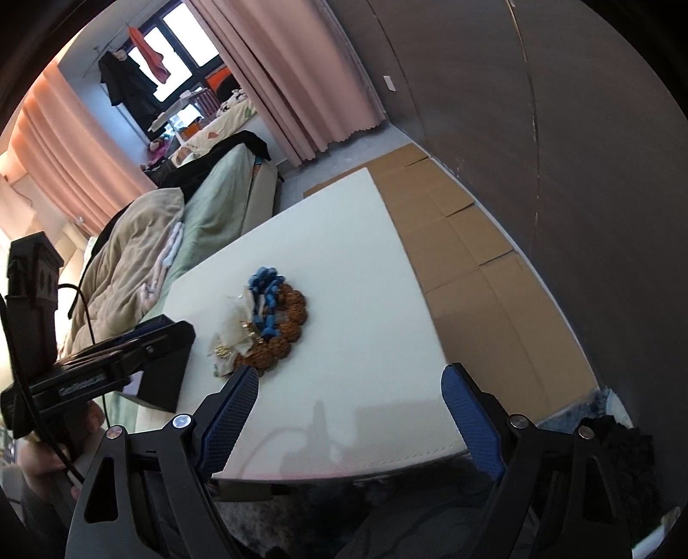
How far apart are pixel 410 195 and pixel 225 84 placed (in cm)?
160.7

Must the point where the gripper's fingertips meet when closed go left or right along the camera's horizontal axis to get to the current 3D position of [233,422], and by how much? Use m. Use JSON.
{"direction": "left", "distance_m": 0.043}

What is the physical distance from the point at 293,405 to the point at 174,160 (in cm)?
208.2

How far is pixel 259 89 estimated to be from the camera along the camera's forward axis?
115.5cm

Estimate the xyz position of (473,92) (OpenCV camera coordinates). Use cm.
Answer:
(31.1, -50.7, 45.7)

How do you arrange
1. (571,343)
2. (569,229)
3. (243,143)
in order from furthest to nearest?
1. (243,143)
2. (571,343)
3. (569,229)

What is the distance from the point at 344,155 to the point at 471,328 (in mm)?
1360

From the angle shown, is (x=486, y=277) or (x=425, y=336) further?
(x=486, y=277)

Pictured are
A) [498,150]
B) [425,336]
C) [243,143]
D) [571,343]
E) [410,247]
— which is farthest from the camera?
[243,143]

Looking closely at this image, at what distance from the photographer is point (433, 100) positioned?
2.340ft

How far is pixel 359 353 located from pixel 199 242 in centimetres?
63.2

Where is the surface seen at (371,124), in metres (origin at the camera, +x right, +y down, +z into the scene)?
(0.156, -1.125, 1.471)

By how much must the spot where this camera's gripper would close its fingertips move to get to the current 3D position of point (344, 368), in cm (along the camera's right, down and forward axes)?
(-0.4, 1.9, 6.9)

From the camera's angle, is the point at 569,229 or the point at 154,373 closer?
the point at 154,373

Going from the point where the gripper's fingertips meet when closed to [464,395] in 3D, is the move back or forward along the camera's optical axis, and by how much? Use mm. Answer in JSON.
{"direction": "back", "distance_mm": 42}

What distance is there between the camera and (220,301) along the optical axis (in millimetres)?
341

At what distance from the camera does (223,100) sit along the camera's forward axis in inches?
55.05

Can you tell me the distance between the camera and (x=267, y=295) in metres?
0.25

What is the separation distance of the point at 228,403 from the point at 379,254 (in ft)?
0.64

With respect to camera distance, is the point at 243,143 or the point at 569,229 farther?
the point at 243,143

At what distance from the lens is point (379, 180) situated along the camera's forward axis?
3.847 ft

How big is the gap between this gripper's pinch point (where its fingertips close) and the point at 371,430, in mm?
62

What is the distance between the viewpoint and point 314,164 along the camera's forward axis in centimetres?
162.1

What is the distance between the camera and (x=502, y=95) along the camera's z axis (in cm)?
36.2

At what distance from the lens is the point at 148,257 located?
57.4cm

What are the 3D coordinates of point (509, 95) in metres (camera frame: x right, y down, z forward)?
(0.325, -0.402, 0.340)

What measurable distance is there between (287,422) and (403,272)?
0.514 ft
